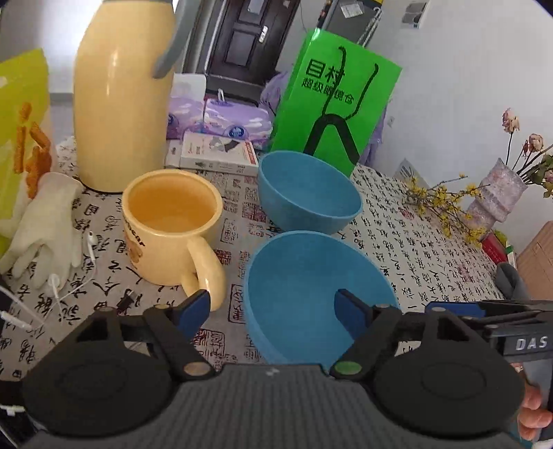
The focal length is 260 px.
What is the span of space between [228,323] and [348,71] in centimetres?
40.4

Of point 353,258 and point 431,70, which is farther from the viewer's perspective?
point 431,70

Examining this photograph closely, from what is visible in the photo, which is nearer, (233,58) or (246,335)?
(246,335)

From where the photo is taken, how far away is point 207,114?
1.375ft

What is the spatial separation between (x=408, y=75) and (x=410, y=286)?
1.892m

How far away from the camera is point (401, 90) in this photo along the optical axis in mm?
1599

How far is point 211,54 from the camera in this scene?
11.442ft

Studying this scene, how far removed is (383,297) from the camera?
0.223m

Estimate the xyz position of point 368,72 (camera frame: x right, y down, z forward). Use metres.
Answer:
(0.159, -0.263, 0.350)

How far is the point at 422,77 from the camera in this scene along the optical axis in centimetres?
134.2

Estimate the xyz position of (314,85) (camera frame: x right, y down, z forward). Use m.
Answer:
(0.067, -0.237, 0.371)

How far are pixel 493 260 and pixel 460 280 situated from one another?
29.2 centimetres

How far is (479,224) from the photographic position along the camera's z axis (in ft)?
1.837

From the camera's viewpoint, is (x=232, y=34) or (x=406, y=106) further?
(x=232, y=34)

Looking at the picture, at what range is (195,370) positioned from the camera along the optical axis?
57 millimetres

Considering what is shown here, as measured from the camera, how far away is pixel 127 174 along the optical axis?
0.932 ft

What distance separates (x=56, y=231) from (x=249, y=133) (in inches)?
14.23

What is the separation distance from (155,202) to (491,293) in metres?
0.658

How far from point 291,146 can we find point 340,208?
0.160 meters

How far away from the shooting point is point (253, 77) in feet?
12.829

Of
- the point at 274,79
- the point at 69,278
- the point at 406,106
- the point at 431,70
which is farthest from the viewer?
the point at 406,106

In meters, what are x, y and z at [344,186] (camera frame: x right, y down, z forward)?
(0.104, -0.064, 0.365)

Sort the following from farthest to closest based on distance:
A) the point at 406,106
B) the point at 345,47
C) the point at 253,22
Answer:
the point at 253,22 > the point at 406,106 > the point at 345,47
